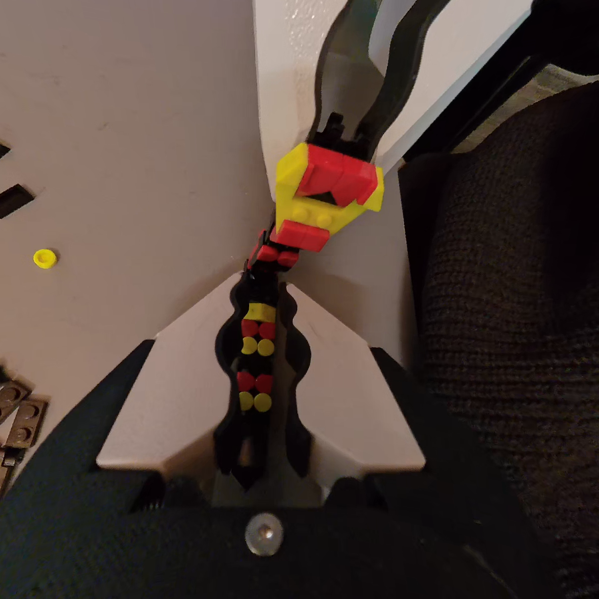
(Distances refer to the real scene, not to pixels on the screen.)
The estimated distance from the point at [367, 456] to the point at [352, 283] is 128 mm.
A string stretched from the point at [352, 349] to the point at [43, 353] would measure 120 mm.
The scene depth at the point at [378, 39] is 120 mm.
The camera sees the point at [538, 173] at a depth of 189 mm.
The actual distance between the point at [147, 522] and the point at [538, 173] is close to 231 mm.
Looking at the point at [352, 349] and the point at [43, 353], the one further back is the point at [43, 353].
